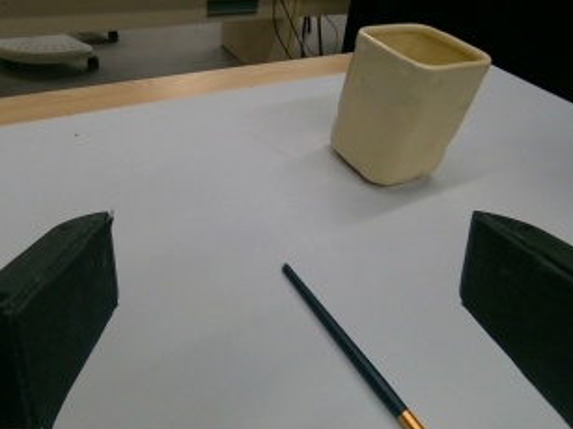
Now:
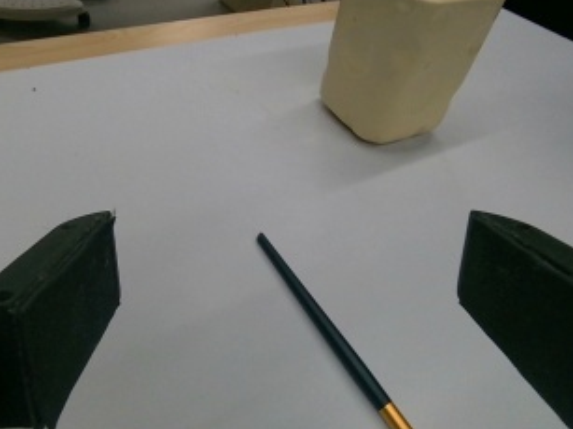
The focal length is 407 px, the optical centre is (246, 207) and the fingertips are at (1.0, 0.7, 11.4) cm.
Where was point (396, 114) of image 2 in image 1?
[399, 160]
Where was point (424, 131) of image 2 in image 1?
[424, 174]
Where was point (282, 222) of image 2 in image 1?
[301, 252]
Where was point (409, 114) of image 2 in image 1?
[411, 160]
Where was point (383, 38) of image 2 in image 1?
[388, 96]
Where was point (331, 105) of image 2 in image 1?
[341, 151]
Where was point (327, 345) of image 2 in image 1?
[345, 358]
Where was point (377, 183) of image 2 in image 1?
[385, 220]
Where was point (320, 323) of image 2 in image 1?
[340, 340]
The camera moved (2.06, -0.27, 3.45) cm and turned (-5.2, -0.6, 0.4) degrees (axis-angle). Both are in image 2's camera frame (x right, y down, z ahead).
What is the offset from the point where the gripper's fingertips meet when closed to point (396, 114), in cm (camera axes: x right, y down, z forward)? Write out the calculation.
In image 1: (399, 160)
Lens distortion: small
Without the rotation = (399, 160) rotated by (5.2, 0.6, -0.4) degrees = (406, 121)
Shift in x = 406 - 396 = 10 px
Pixels from centre = 406 - 246 = 160 px
Depth = (focal length * move right - pixels from centre * move ahead) / shift = (407 * 2.06 - 160 * 3.45) / 10 = (838.42 - 552) / 10 = 286.42 / 10 = 28.6 cm
Right of the camera = (x - centre x) * depth / focal length = (396 - 246) * 28.6 / 407 = 10.5 cm
Down from the camera = (y - centre y) * depth / focal length = (114 - 207) * 28.6 / 407 = -6.5 cm
Offset = (right, down, depth) - fingertips = (10.5, -6.5, 28.6) - (1.0, 0.7, 11.4) = (9.5, -7.2, 17.2) cm
Between the fingers? no
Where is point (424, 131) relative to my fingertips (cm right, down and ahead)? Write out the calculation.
In image 1: (424, 174)
Lens distortion: small
Without the rotation = (424, 174) rotated by (5.2, 0.6, -0.4) degrees = (431, 135)
Shift in x = 431 - 424 = 7 px, too small to triangulate
Depth ≈ 31.5 cm
Right of the camera = (x - centre x) * depth / focal length = (424 - 246) * 31.5 / 407 = 13.8 cm
Down from the camera = (y - centre y) * depth / focal length = (131 - 207) * 31.5 / 407 = -5.9 cm
Offset = (right, down, depth) - fingertips = (13.8, -5.9, 31.5) - (1.0, 0.7, 11.4) = (12.8, -6.6, 20.1) cm
Between the fingers? no
